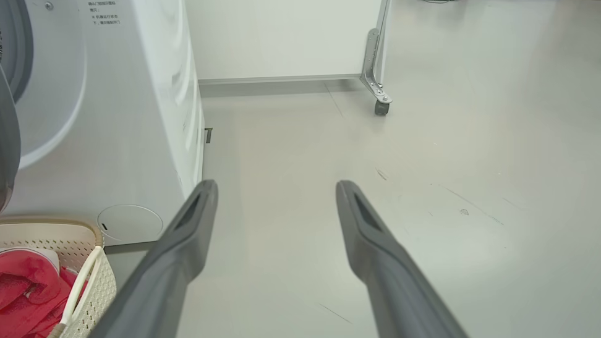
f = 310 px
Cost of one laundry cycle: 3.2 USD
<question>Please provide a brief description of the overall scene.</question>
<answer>A white appliance with an open round door stands on the left, above a cream basket holding red fabric. A white panel on a wheeled metal frame stands in the background on a pale, smooth floor. Two gray gripper fingers extend into view from the bottom of the photo.</answer>
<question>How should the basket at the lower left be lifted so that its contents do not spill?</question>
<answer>Keep it level and lift gently.</answer>
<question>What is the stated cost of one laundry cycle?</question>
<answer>The stated cost of one laundry cycle is 3.2 USD.</answer>
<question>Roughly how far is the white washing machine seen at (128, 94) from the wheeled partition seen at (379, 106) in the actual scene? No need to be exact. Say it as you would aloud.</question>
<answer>eighty-one centimetres</answer>
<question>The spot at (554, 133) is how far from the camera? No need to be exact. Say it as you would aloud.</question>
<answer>one hundred centimetres</answer>
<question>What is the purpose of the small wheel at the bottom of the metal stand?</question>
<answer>Rolling the stand across the floor.</answer>
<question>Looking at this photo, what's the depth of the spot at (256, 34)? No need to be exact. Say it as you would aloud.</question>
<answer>ninety-six centimetres</answer>
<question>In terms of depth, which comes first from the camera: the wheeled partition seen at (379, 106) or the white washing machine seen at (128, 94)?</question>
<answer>the white washing machine</answer>
